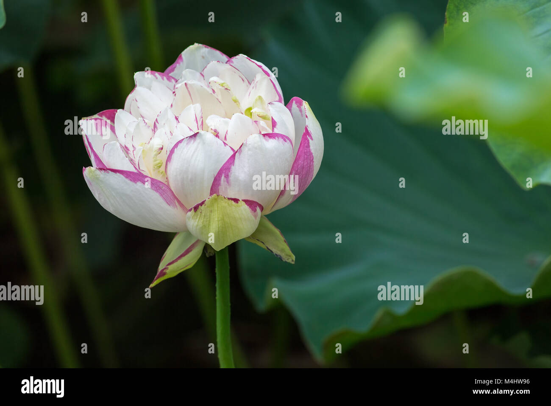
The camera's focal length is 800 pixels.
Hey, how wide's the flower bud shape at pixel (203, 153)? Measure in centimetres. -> approx. 14.9 centimetres
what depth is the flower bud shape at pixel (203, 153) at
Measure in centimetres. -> approx. 48.0 centimetres
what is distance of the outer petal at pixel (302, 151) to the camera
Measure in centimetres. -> approx. 49.3 centimetres
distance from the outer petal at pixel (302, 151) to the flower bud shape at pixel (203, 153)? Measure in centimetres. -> approx. 6.1 centimetres
